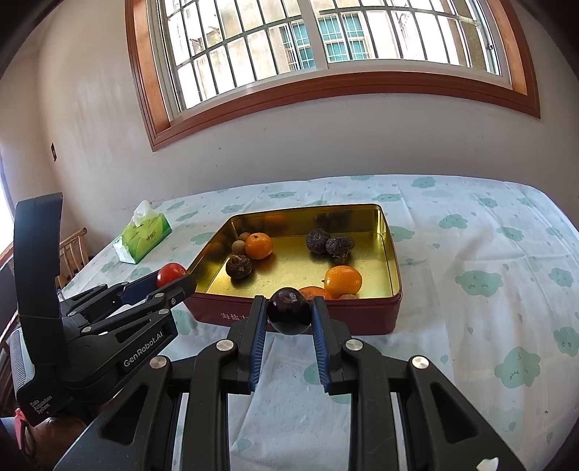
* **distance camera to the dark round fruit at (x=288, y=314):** 11.2 cm.
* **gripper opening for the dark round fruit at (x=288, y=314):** 2.3 cm.
